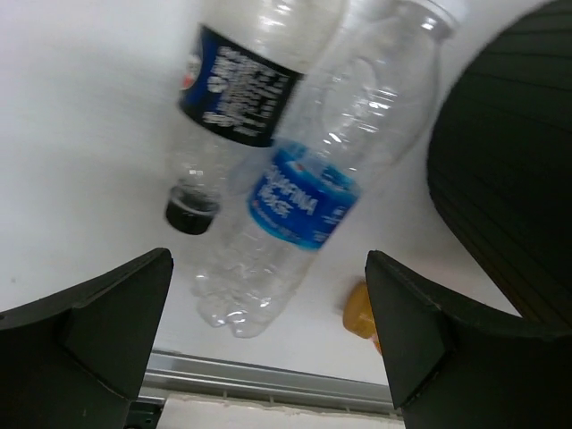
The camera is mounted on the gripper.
Is distance camera to the point at (518, 227) smaller than 90 mm?

no

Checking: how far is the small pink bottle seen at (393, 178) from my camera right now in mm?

I can't see the small pink bottle here.

Which of the point at (257, 46) and the point at (60, 240) is at the greater distance from the camera?

the point at (60, 240)

Tell me the distance from the viewpoint to the black-label bottle seen at (238, 85). Measure in mm.

about 155 mm

